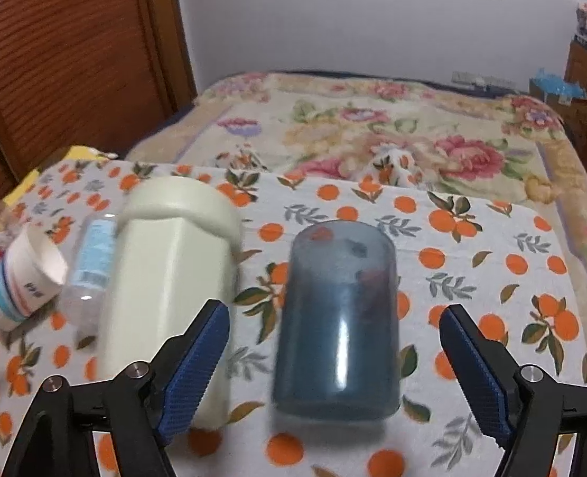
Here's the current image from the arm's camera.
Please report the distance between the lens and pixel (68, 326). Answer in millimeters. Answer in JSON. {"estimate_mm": 222}
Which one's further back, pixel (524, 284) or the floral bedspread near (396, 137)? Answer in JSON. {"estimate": "floral bedspread near (396, 137)"}
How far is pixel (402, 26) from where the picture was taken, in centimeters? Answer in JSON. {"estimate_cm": 153.9}
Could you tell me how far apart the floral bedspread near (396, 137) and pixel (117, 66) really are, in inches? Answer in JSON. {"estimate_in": 37.9}
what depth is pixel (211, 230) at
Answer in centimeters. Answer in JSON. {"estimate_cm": 18.2}
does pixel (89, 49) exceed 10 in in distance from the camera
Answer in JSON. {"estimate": true}
